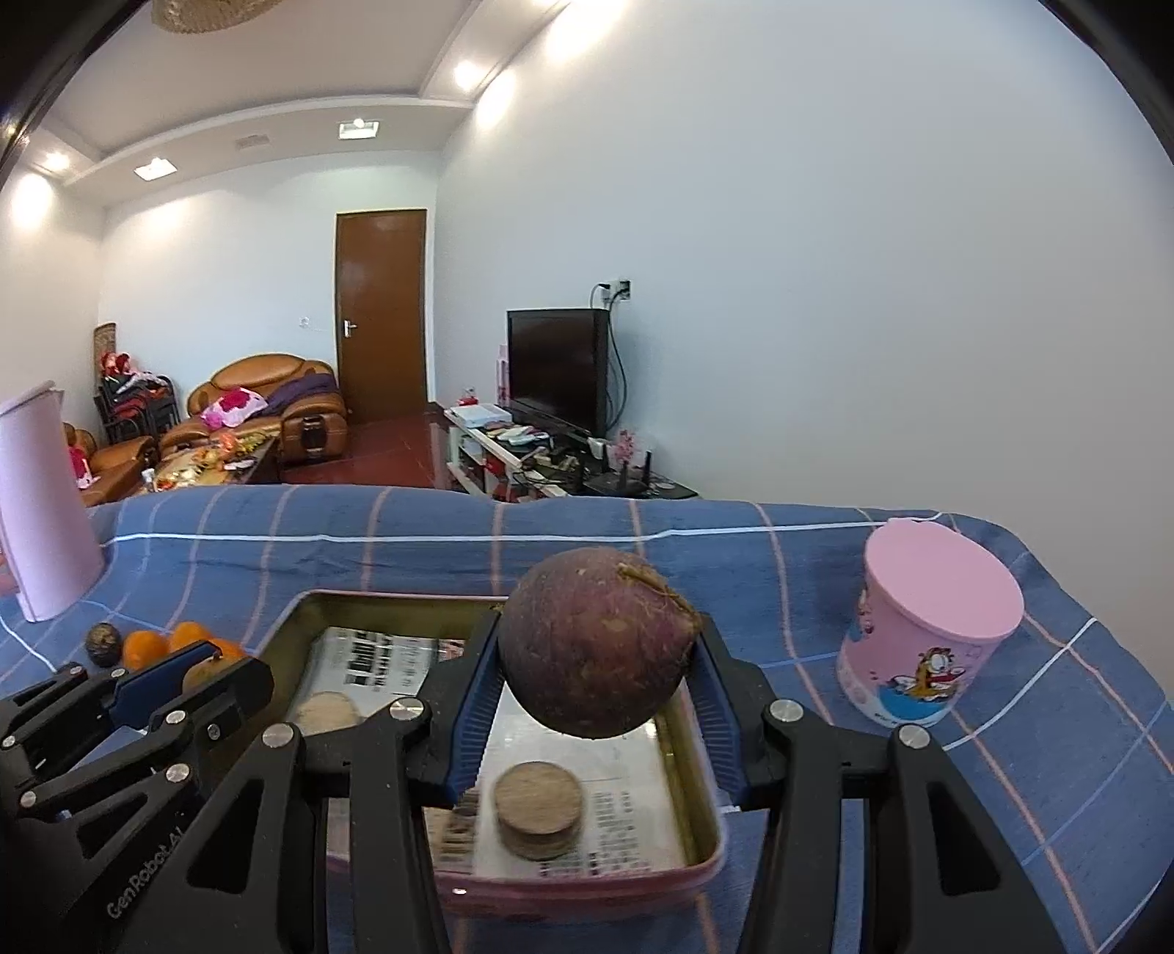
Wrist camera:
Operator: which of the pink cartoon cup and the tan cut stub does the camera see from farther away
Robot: The more distant is the pink cartoon cup.
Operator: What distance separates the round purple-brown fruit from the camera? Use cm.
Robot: Depth: 9.0 centimeters.
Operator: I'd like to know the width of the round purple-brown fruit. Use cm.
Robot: It's about 4.5 centimeters across.
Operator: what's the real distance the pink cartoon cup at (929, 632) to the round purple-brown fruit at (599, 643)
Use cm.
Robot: My estimate is 16.6 centimeters.
